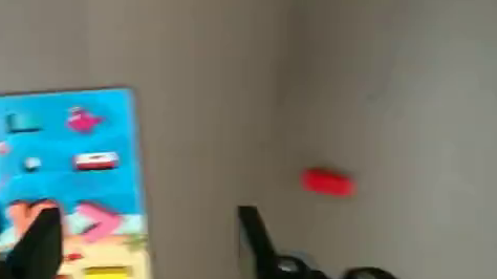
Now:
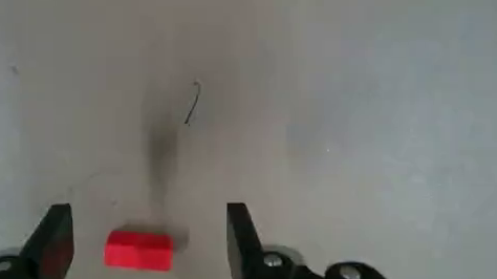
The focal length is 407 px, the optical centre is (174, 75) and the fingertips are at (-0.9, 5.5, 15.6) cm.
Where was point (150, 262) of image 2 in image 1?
[337, 189]
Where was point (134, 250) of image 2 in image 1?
[324, 180]
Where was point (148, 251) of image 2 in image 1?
[333, 181]
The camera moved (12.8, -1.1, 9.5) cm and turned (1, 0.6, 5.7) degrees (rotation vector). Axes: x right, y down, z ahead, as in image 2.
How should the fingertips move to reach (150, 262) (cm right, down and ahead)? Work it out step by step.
In image 1: (337, 189)
Lens distortion: small
Corrected for the turn = (337, 189) rotated by (-1, -0.6, -5.7) degrees = (344, 180)
Disparity in x = 344 - 150 = 194 px
Pixels from centre = 344 - 174 = 170 px
Depth = (focal length * move right - pixels from centre * move ahead) / disparity = (407 * 12.8 - 170 * 9.5) / 194 = (5209.6 - 1615) / 194 = 3594.6 / 194 = 18.5 cm
Right of the camera = (x - centre x) * depth / focal length = (150 - 174) * 18.5 / 407 = -1.1 cm
Down from the camera = (y - centre y) * depth / focal length = (262 - 75) * 18.5 / 407 = 8.5 cm
From the fingertips = (right, down, depth) - fingertips = (-1.1, 8.5, 18.5) - (-0.9, 5.5, 15.6) = (-0.2, 3.0, 2.9) cm
Between the fingers? no
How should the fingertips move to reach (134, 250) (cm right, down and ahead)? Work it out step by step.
In image 1: (324, 180)
Lens distortion: small
Corrected for the turn = (324, 180) rotated by (-1, -0.6, -5.7) degrees = (330, 172)
Disparity in x = 330 - 134 = 196 px
Pixels from centre = 330 - 174 = 156 px
Depth = (focal length * move right - pixels from centre * move ahead) / disparity = (407 * 12.8 - 156 * 9.5) / 196 = (5209.6 - 1482) / 196 = 3727.6 / 196 = 19.0 cm
Right of the camera = (x - centre x) * depth / focal length = (134 - 174) * 19.0 / 407 = -1.9 cm
Down from the camera = (y - centre y) * depth / focal length = (250 - 75) * 19.0 / 407 = 8.2 cm
From the fingertips = (right, down, depth) - fingertips = (-1.9, 8.2, 19.0) - (-0.9, 5.5, 15.6) = (-1.0, 2.7, 3.4) cm
Between the fingers? no
